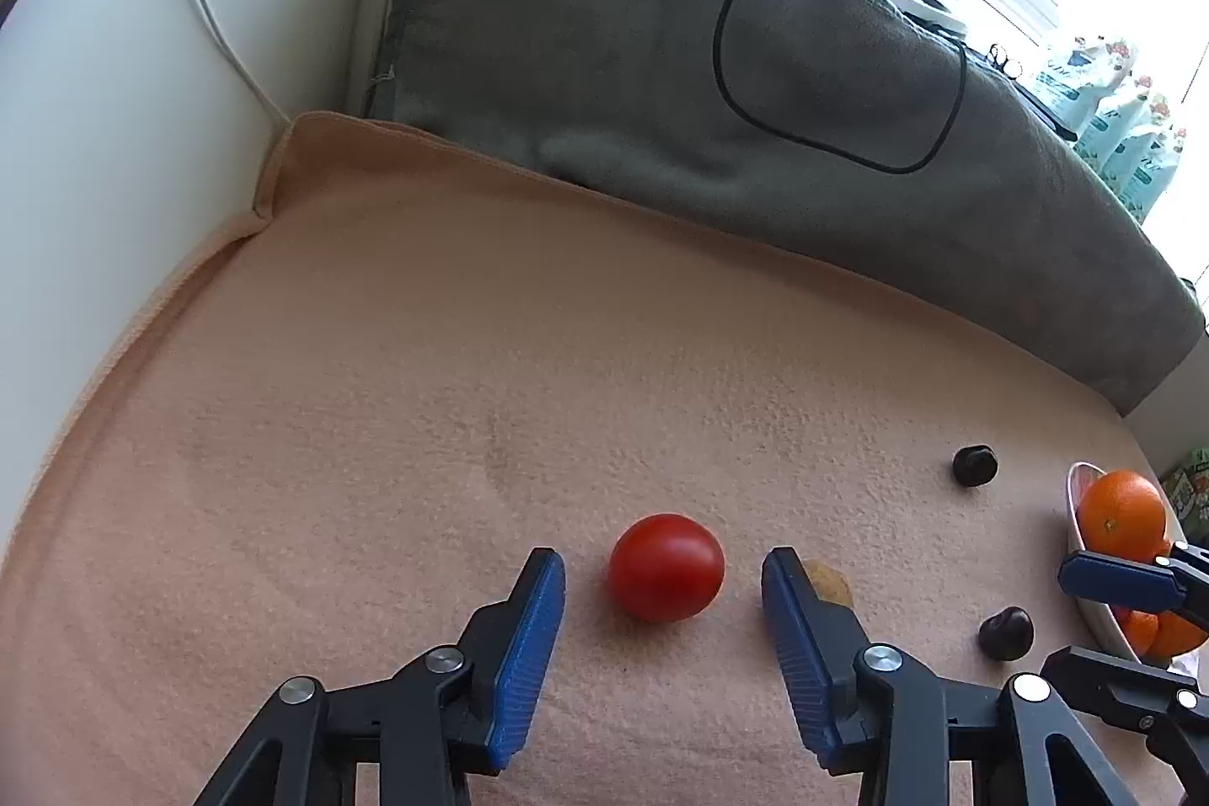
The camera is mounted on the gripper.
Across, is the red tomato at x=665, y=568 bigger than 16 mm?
Yep.
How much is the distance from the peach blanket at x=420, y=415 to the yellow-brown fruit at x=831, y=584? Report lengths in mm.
145 mm.
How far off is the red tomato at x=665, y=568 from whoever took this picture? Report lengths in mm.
136 mm.
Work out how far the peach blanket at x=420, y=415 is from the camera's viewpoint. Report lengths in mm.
162 mm.
